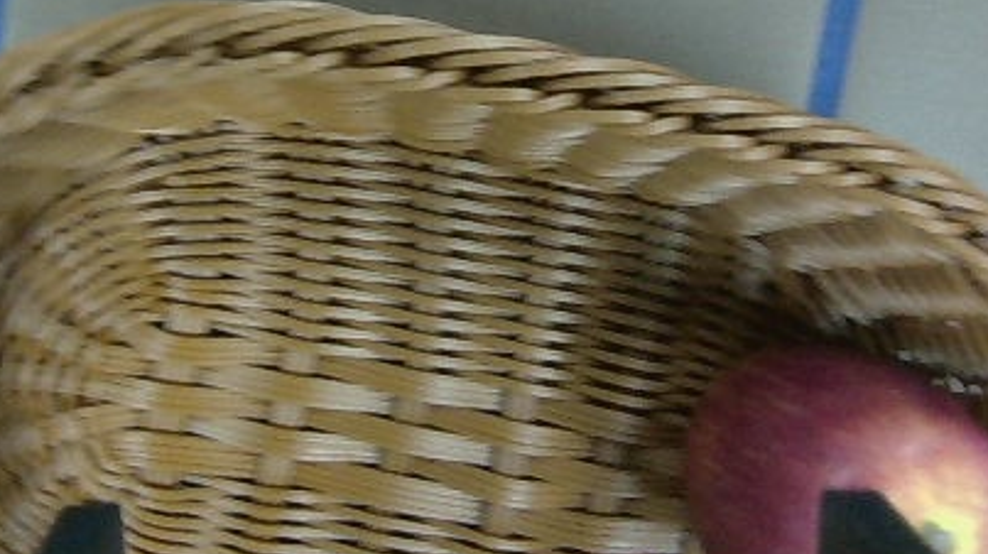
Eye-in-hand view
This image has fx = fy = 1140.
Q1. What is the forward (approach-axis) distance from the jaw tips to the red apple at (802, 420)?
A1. Around 117 millimeters.

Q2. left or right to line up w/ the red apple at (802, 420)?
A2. Right.

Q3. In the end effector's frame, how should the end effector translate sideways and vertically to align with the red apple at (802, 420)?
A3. 91 millimeters right and 31 millimeters down.

